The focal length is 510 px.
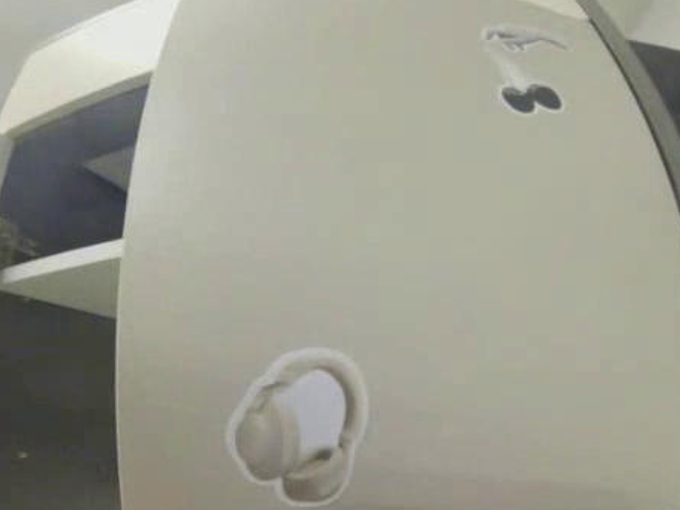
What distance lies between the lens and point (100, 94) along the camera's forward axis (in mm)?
351

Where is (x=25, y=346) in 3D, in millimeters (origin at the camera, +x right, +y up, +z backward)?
(-278, -73, -364)

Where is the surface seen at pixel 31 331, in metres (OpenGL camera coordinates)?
(-0.277, -0.060, -0.376)

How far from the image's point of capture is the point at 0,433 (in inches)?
12.13

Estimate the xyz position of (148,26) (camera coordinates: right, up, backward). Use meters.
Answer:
(-0.160, 0.241, -0.370)

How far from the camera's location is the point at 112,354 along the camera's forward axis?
477mm

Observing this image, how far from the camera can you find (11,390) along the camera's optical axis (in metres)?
0.335

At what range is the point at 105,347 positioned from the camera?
1.533ft

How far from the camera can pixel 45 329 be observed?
39.3 centimetres

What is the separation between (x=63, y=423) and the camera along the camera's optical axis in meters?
0.383

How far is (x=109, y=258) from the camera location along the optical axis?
0.321 m

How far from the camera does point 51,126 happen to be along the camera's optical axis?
0.372m

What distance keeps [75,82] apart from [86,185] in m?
0.149
